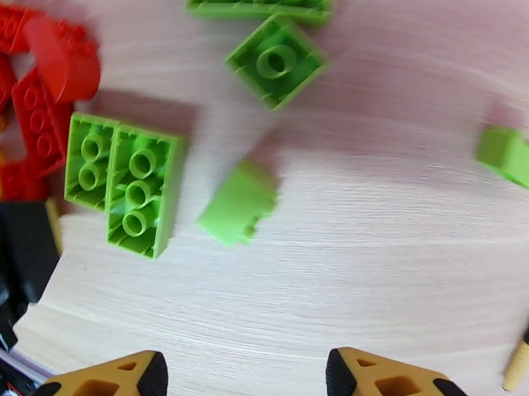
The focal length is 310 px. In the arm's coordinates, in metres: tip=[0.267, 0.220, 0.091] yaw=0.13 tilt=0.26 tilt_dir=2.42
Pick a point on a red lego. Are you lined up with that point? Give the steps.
Red lego: at (68, 64)
Going straight down, the gripper lands at: (273, 259)
Offset right in the picture ≈ -0.099 m
Offset up in the picture ≈ 0.109 m
Picture right, in the arm's axes = (cos(yaw), sin(yaw)) = (cos(0.13), sin(0.13)) = (0.992, 0.130)
Picture up, in the arm's axes = (-sin(yaw), cos(yaw)) = (-0.130, 0.992)
Move = offset right * picture right + offset up * picture up = -0.099 * (0.992, 0.130) + 0.109 * (-0.130, 0.992) = (-0.112, 0.095) m
Target = tip + move = (0.267, 0.220) + (-0.112, 0.095) = (0.155, 0.315) m
Distance to move = sqrt((-0.112)^2 + 0.095^2) = 0.147 m
Lined up (within 0.02 m)? 0.147 >= 0.02, so no
